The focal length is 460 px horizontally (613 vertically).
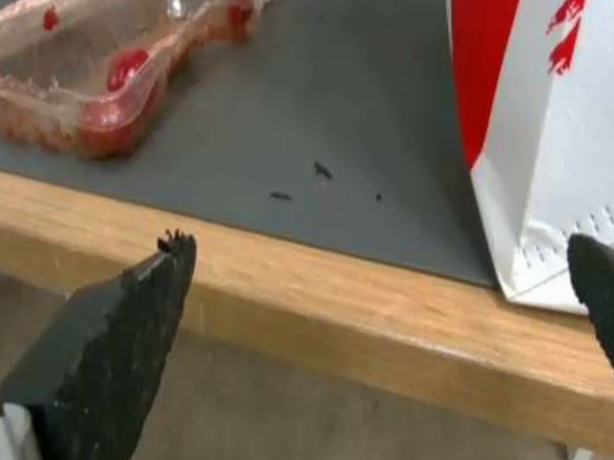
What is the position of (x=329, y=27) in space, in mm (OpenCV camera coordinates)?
(19, -124, 379)

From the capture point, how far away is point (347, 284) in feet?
0.637

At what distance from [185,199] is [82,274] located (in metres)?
0.052

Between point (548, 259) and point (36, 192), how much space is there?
23.0 centimetres

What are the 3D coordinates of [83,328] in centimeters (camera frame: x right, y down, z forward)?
(-4.1, 1.4, 8.8)

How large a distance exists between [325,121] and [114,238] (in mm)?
128

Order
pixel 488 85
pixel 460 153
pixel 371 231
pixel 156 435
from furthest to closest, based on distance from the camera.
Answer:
pixel 156 435 → pixel 460 153 → pixel 371 231 → pixel 488 85

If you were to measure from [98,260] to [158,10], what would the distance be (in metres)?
0.212

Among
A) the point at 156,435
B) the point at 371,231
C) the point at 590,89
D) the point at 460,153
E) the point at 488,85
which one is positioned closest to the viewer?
the point at 590,89

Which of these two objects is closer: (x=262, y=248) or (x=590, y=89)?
(x=590, y=89)

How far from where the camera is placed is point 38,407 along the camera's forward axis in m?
0.074

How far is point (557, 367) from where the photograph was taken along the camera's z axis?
0.164 meters

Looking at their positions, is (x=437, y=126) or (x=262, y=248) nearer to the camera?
(x=262, y=248)

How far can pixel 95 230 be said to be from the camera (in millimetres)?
216

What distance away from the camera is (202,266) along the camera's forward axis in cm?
20.2

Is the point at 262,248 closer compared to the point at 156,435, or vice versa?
the point at 262,248

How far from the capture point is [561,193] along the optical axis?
0.157m

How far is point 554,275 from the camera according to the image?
0.557ft

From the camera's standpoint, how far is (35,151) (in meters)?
0.249

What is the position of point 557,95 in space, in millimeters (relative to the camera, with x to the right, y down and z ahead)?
(83, -34, 146)

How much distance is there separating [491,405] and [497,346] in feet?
0.058

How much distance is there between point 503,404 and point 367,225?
8.5cm

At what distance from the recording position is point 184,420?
3.321 feet
